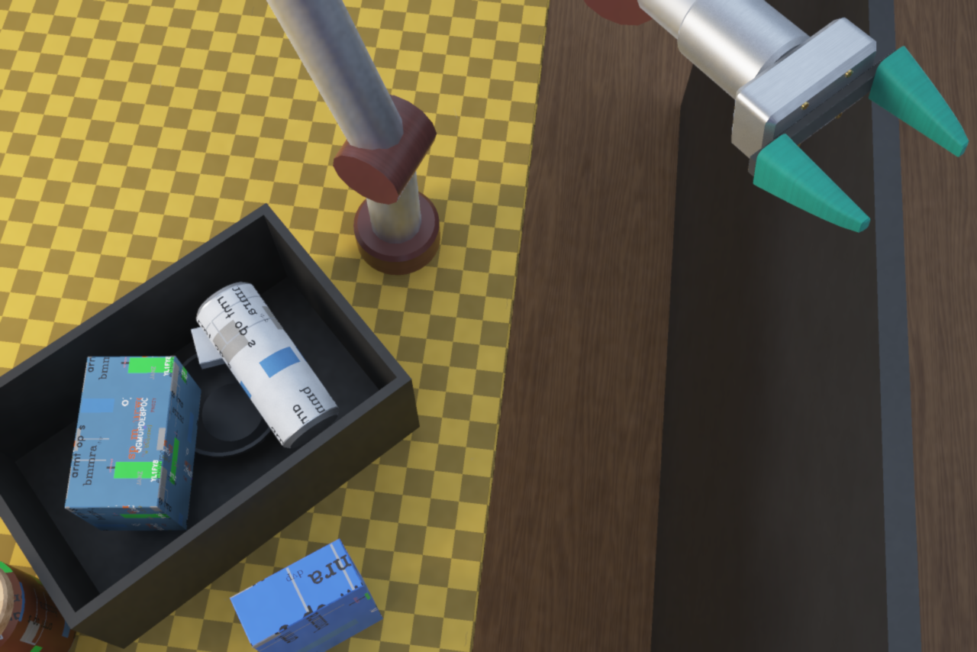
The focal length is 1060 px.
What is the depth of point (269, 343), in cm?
83.5
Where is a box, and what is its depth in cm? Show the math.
Pixel: (307, 604)
Edge pixels: (249, 639), (362, 578)
Size in the image = sqrt((362 - 249)^2 + (639 - 578)^2) = 128 px
Actual size: about 8.4 cm
Distance from the camera = focal length * actual size / size in the image = 1060 * 8.4 / 128 = 69.6 cm
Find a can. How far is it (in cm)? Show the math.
Pixel: (267, 364)
Edge pixels: (217, 291), (316, 435)
Size in the image = sqrt((316 - 217)^2 + (435 - 291)^2) = 175 px
Actual size: about 13.9 cm
Distance from the camera = focal length * actual size / size in the image = 1060 * 13.9 / 175 = 84.2 cm
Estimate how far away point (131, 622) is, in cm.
81.8
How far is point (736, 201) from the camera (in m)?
1.33
